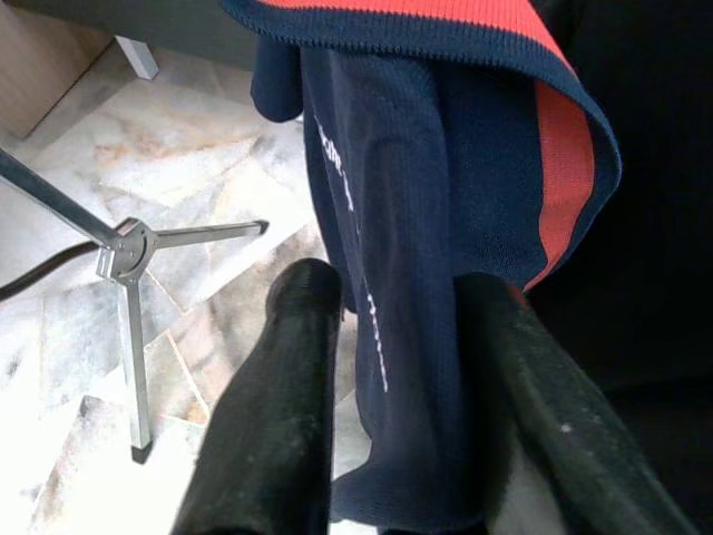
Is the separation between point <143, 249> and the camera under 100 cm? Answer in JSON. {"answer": true}
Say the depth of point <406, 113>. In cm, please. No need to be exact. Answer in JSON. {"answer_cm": 8}
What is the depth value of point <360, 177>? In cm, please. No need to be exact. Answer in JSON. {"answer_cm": 8}
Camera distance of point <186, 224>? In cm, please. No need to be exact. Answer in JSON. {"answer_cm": 92}
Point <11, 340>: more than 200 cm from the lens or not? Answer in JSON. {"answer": false}
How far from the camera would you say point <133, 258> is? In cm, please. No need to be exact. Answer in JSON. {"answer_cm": 55}
